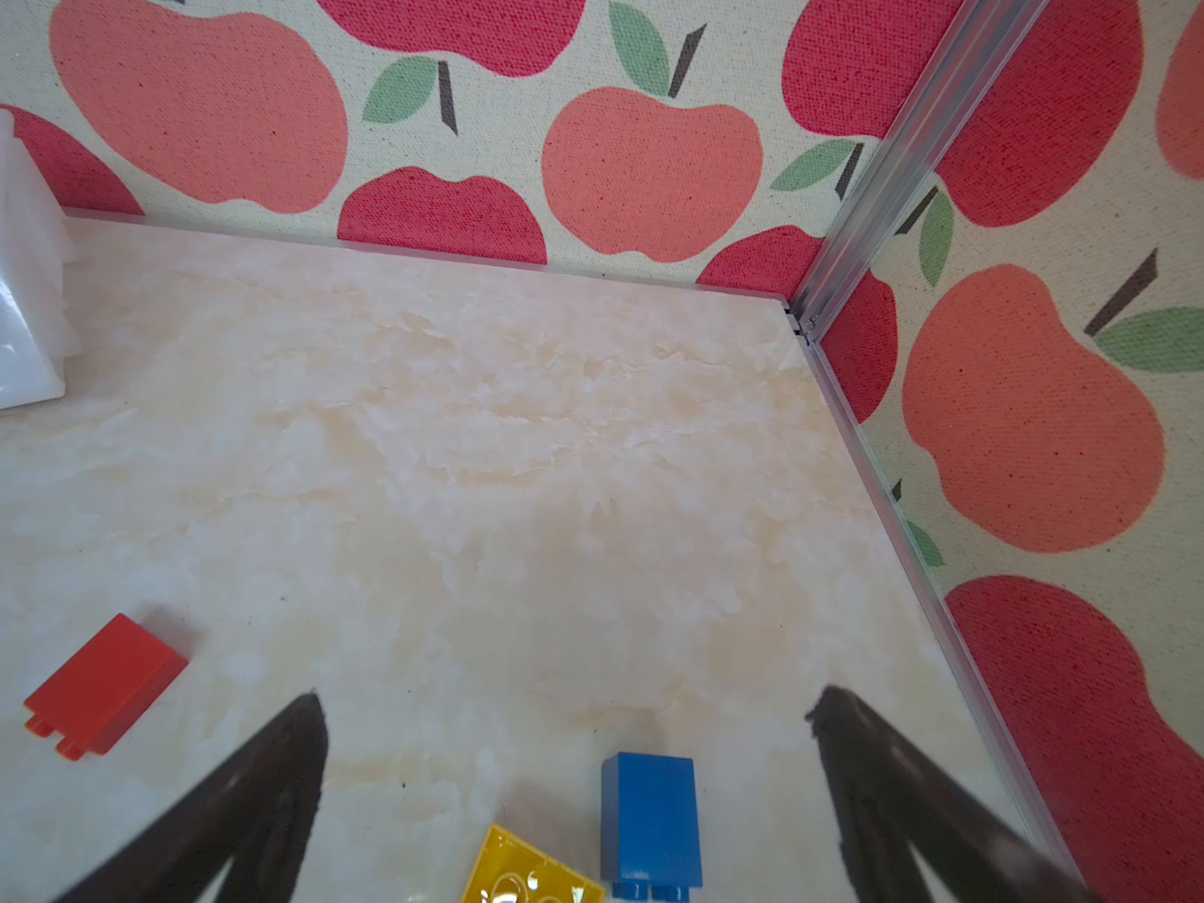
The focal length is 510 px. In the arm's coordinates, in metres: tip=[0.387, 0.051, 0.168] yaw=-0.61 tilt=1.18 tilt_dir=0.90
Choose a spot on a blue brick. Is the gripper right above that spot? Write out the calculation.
Blue brick: pixel (652, 817)
Spot straight below the gripper: (504, 815)
Offset right in the image ≈ 0.054 m
Offset up in the image ≈ -0.002 m
Image right, in the arm's axes = (cos(yaw), sin(yaw)) = (cos(-0.61), sin(-0.61)) = (0.820, -0.573)
Image up, in the arm's axes = (-sin(yaw), cos(yaw)) = (0.573, 0.820)
Move = offset right × image right + offset up × image up = 0.054 × (0.820, -0.573) + (-0.002) × (0.573, 0.820) = (0.043, -0.033) m
New position = tip + move = (0.387, 0.051) + (0.043, -0.033) = (0.430, 0.018) m
Length of the move = √(0.043² + (-0.033)²) = 0.054 m
Lined up (within 0.02 m)? 0.054 ≥ 0.02, so no
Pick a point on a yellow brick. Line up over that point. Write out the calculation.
Yellow brick: pixel (529, 868)
Spot straight below the gripper: (504, 815)
Offset right in the image ≈ 0.009 m
Offset up in the image ≈ -0.017 m
Image right, in the arm's axes = (cos(yaw), sin(yaw)) = (cos(-0.61), sin(-0.61)) = (0.820, -0.573)
Image up, in the arm's axes = (-sin(yaw), cos(yaw)) = (0.573, 0.820)
Move = offset right × image right + offset up × image up = 0.009 × (0.820, -0.573) + (-0.017) × (0.573, 0.820) = (-0.002, -0.019) m
New position = tip + move = (0.387, 0.051) + (-0.002, -0.019) = (0.385, 0.032) m
Length of the move = √((-0.002)² + (-0.019)²) = 0.019 m
Lined up already (within 0.02 m)? 0.019 < 0.02, so yes
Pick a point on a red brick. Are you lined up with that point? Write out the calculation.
Red brick: pixel (104, 683)
Spot straight below the gripper: (504, 815)
Offset right in the image ≈ -0.164 m
Offset up in the image ≈ 0.038 m
Image right, in the arm's axes = (cos(yaw), sin(yaw)) = (cos(-0.61), sin(-0.61)) = (0.820, -0.573)
Image up, in the arm's axes = (-sin(yaw), cos(yaw)) = (0.573, 0.820)
Move = offset right × image right + offset up × image up = -0.164 × (0.820, -0.573) + 0.038 × (0.573, 0.820) = (-0.113, 0.125) m
New position = tip + move = (0.387, 0.051) + (-0.113, 0.125) = (0.274, 0.176) m
Length of the move = √((-0.113)² + 0.125²) = 0.169 m
Lined up (within 0.02 m)? 0.169 ≥ 0.02, so no
